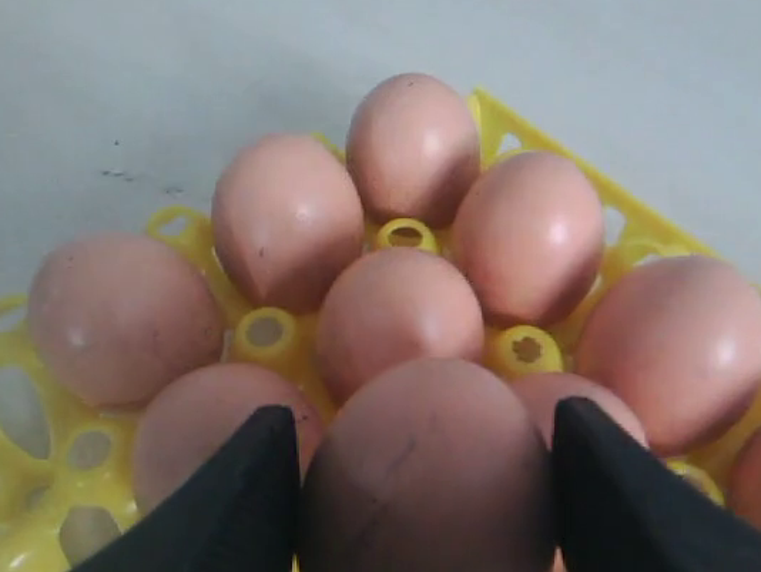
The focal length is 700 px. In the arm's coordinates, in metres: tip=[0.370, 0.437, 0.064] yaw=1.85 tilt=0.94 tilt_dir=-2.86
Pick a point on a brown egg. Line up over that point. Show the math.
Brown egg: pixel (423, 502)
Going straight down, the gripper lands at: (422, 456)
Offset right in the picture ≈ 0.000 m
Offset up in the picture ≈ -0.012 m
Picture right, in the arm's axes = (cos(yaw), sin(yaw)) = (cos(1.85), sin(1.85)) = (-0.276, 0.961)
Picture up, in the arm's axes = (-sin(yaw), cos(yaw)) = (-0.961, -0.276)
Move = offset right × picture right + offset up × picture up = 0.000 × (-0.276, 0.961) + (-0.012) × (-0.961, -0.276) = (0.012, 0.003) m
Goal = tip + move = (0.370, 0.437) + (0.012, 0.003) = (0.382, 0.440) m
Length of the move = √(0.012² + 0.003²) = 0.012 m
Lined up before moving (within 0.02 m)? 0.012 < 0.02, so yes
